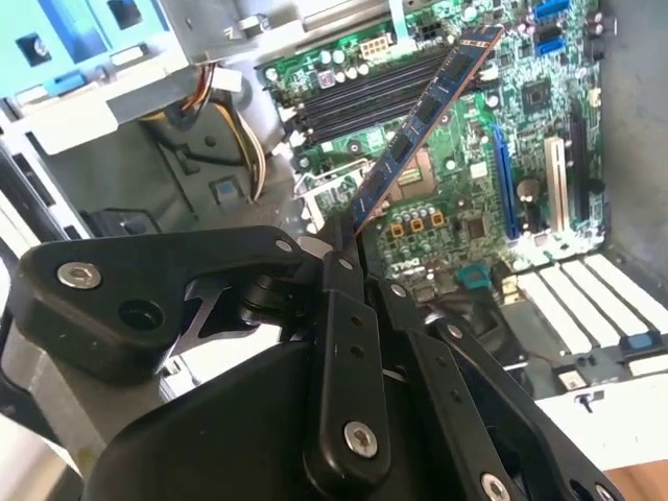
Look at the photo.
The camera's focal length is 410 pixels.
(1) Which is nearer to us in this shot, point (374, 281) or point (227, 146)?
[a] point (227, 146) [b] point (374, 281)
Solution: b
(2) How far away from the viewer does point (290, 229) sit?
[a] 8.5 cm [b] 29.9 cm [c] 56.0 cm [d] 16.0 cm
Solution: b
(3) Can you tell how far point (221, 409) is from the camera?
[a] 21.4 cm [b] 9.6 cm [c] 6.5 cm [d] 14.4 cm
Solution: c
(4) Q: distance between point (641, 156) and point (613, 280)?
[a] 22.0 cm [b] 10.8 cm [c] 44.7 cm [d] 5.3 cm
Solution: b
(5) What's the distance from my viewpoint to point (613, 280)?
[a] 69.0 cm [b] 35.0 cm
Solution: b
